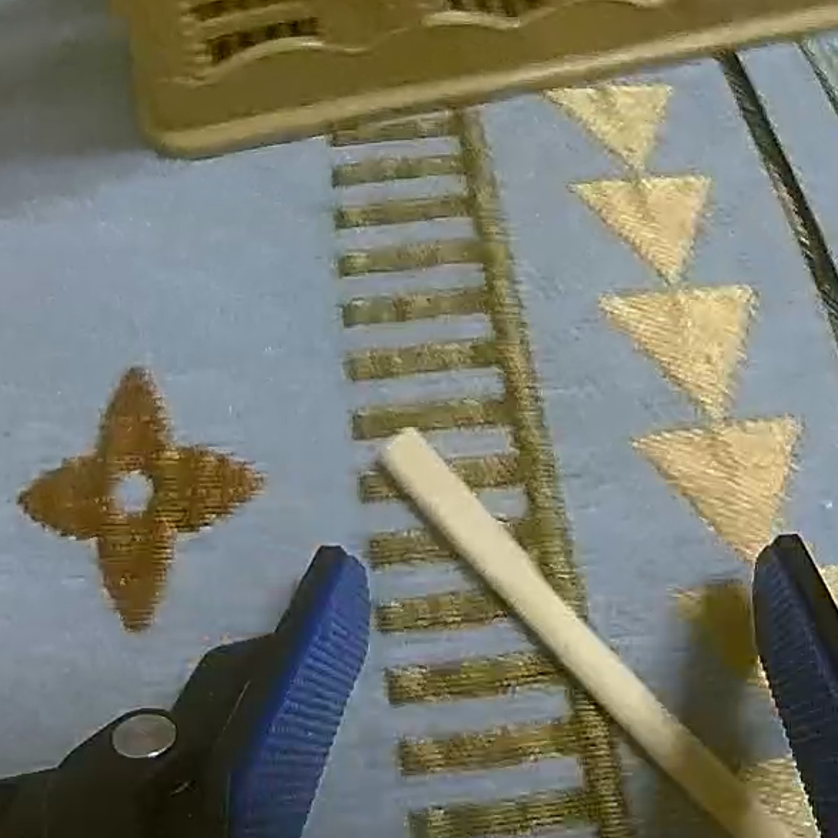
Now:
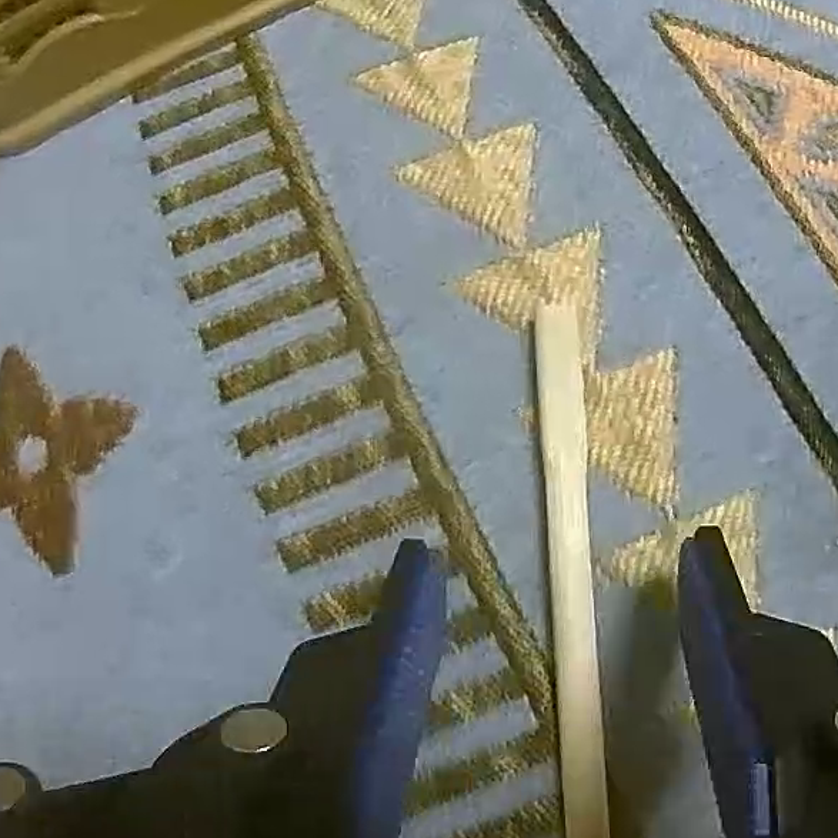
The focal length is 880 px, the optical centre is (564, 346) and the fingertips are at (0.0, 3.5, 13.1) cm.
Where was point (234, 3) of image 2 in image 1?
[465, 69]
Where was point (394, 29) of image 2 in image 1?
[625, 145]
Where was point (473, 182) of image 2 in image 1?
[680, 335]
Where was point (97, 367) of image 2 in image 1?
[229, 420]
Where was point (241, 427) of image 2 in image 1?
[376, 534]
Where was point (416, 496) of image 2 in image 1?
[548, 659]
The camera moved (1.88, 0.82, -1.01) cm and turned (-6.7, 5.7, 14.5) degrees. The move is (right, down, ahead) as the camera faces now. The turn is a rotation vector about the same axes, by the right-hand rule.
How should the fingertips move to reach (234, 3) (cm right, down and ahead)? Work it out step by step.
Match in image 1: (465, 69)
Lens distortion: too large to triangulate
Depth by eye: about 17.1 cm
Right of the camera: about -7.1 cm
Down from the camera: about -7.4 cm
Offset = (right, down, depth) - fingertips = (-7.1, -7.4, 17.1) - (0.0, 3.5, 13.1) = (-7.1, -10.9, 4.0) cm
Between the fingers? no
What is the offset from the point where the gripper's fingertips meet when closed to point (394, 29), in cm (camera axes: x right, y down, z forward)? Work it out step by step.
Match in image 1: (625, 145)
Lens distortion: too large to triangulate
Depth by eye: about 17.8 cm
Right of the camera: about -3.6 cm
Down from the camera: about -6.8 cm
Offset = (right, down, depth) - fingertips = (-3.6, -6.8, 17.8) - (0.0, 3.5, 13.1) = (-3.6, -10.3, 4.7) cm
Between the fingers? no
